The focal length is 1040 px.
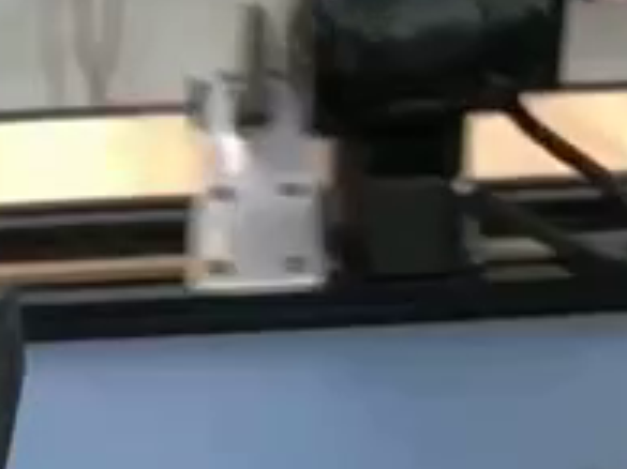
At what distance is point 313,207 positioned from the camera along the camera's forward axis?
440 millimetres

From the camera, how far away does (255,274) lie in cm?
40.7

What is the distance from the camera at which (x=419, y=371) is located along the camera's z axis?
39.2 centimetres

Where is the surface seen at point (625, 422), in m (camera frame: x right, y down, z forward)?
(0.107, 0.064, 0.368)

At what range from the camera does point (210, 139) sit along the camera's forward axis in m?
0.487

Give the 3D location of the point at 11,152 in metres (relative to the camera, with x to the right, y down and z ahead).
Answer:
(-0.152, -0.042, 0.516)

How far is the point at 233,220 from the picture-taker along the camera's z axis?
43.4 centimetres

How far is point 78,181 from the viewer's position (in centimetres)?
48.7

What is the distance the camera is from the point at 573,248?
41.0 centimetres

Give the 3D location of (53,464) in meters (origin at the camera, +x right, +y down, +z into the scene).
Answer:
(-0.089, 0.078, 0.358)

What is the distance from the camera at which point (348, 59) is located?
35.9 centimetres

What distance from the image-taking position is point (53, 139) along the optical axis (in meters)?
0.524
